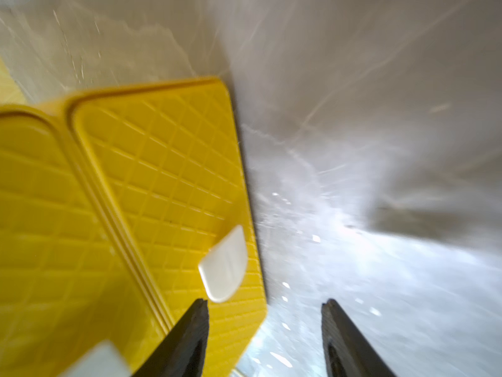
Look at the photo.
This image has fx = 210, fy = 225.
How much more must the gripper move forward for its fingers to be level with the white handle?
Options: 1.5 centimeters | 0.7 centimeters | 3.1 centimeters | 0.4 centimeters

3.1 centimeters

You're trying to reach the white handle. Move left or right?
Options: right | left

left

